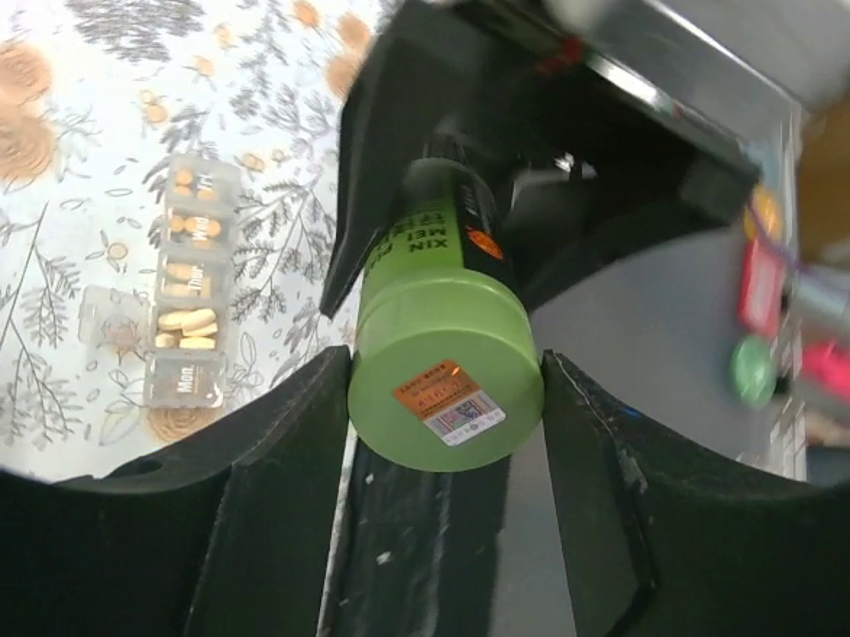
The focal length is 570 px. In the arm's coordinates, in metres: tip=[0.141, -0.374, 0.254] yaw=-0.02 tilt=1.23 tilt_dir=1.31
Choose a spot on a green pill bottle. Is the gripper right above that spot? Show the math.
Green pill bottle: at (445, 391)
Spot straight below the gripper: (446, 363)
Error right in the picture ~ -0.005 m
Error up in the picture ~ -0.009 m
Picture right, in the arm's axes = (cos(yaw), sin(yaw)) = (cos(-0.02), sin(-0.02)) = (1.000, -0.020)
Picture up, in the arm's axes = (-sin(yaw), cos(yaw)) = (0.020, 1.000)
Move = error right * picture right + error up * picture up = -0.005 * (1.000, -0.020) + (-0.009) * (0.020, 1.000) = (-0.005, -0.009) m
Goal = tip + move = (0.141, -0.374) + (-0.005, -0.009) = (0.136, -0.383) m
Distance to move = sqrt((-0.005)**2 + (-0.009)**2) = 0.010 m
Lined up (within 0.02 m)? 0.010 < 0.02, so yes
